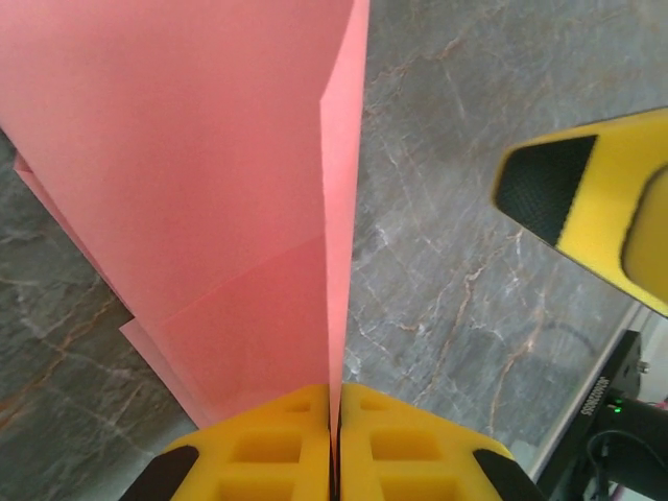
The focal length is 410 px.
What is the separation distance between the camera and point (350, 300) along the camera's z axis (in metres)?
0.129

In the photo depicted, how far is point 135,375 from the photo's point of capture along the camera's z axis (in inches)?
3.48

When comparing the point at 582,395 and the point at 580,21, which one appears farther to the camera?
the point at 582,395

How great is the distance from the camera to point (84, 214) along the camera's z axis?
0.256 feet

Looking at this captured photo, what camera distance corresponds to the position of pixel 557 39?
0.682ft

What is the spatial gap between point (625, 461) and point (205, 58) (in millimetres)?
354

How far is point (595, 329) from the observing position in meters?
0.304

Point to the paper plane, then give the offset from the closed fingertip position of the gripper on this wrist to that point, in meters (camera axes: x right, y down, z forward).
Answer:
(209, 189), offset (-0.028, -0.049, -0.002)

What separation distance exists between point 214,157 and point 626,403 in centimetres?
35.3

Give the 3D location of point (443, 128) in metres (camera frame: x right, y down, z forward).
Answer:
(0.042, -0.045, 0.151)

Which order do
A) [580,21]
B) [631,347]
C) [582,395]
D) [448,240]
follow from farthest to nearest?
[631,347], [582,395], [580,21], [448,240]

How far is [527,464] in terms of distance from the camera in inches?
9.68

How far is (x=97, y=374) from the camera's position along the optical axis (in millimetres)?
83

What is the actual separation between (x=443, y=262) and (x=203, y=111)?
10.8cm

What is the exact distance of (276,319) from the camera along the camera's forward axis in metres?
0.105

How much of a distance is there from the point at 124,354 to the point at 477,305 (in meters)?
0.145

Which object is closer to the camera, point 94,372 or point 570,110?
point 94,372

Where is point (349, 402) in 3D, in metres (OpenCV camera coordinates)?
(0.004, 0.029, 0.080)
